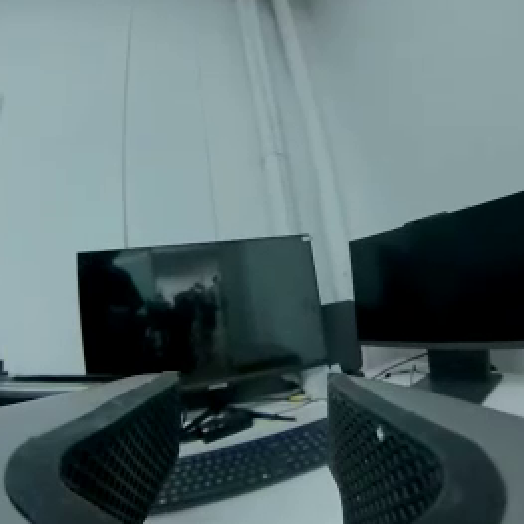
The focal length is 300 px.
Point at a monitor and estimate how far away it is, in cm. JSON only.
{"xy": [220, 313], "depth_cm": 73.6}
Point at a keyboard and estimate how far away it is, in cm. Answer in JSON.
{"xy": [228, 473], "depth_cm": 44.0}
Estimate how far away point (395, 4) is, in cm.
97.4
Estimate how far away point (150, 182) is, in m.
1.01
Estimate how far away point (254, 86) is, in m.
1.18
